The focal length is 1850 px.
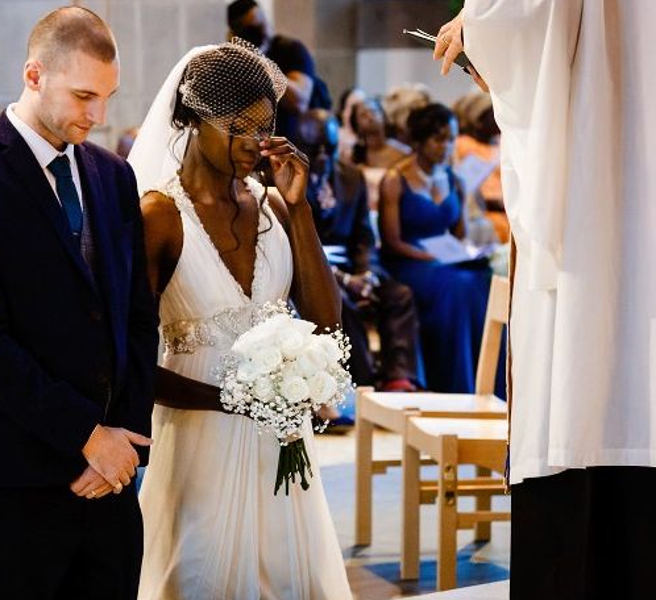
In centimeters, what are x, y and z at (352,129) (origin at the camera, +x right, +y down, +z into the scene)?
(17, -120, 1309)

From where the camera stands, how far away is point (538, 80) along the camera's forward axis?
3499 millimetres

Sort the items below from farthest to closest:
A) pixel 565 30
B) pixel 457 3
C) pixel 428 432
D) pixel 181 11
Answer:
pixel 457 3 > pixel 181 11 > pixel 428 432 > pixel 565 30

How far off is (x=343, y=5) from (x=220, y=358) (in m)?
12.7

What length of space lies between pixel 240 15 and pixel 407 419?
5600 millimetres

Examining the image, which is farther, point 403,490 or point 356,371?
point 356,371

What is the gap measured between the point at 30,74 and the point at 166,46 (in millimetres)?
5710

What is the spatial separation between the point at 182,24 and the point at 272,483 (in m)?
5.55

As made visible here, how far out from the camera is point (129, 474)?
4.20 meters

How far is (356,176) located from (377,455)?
7.00 feet

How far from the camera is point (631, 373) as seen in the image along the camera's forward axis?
351 centimetres

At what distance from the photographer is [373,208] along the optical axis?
537 inches

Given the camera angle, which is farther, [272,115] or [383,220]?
[383,220]

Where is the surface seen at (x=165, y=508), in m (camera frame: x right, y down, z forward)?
(-0.42, 0.54, 4.79)

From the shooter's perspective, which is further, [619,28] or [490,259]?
[490,259]

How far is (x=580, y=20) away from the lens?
11.5ft

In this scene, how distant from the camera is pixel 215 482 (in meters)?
4.70

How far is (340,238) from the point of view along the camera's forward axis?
10.7 meters

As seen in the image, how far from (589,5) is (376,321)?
7182 mm

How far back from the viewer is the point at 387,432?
10.1 meters

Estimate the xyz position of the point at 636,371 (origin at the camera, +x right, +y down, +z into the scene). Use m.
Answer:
(0.59, 0.14, 3.51)

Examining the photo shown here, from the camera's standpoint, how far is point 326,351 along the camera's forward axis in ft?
15.2

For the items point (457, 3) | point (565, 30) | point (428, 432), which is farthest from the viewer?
point (457, 3)
